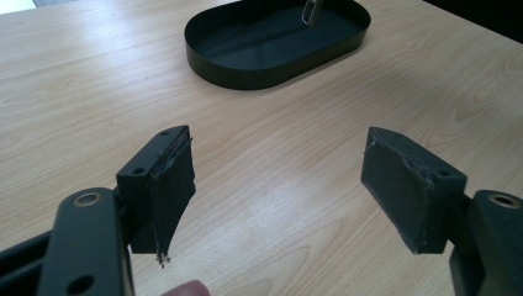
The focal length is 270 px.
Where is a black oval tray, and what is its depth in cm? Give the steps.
Location: (253, 46)
Opposite edges: (186, 45), (359, 45)
Size in the image = 359 − 186 = 173 px
Physical size ≈ 24.6 cm
Distance = focal length × physical size / size in the image = 270 × 24.6 / 173 = 38.4 cm
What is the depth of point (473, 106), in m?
0.34
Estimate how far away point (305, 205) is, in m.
0.23
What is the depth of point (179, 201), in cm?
9.6
